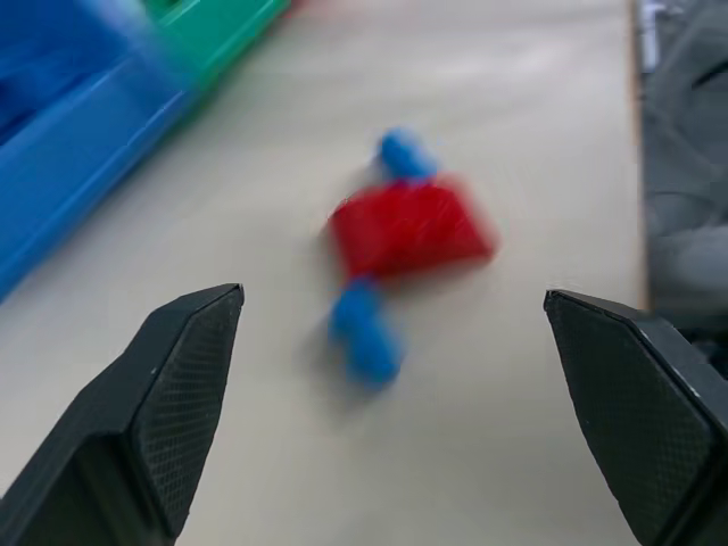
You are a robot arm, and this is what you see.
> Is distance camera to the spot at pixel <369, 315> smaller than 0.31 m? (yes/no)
Yes.
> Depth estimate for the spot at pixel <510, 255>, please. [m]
0.175 m.
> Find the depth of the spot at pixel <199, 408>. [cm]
7.5 cm.
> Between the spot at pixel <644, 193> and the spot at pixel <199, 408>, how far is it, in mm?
211 mm.
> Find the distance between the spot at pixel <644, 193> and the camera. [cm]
20.3 cm.
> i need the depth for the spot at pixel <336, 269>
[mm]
171 mm.
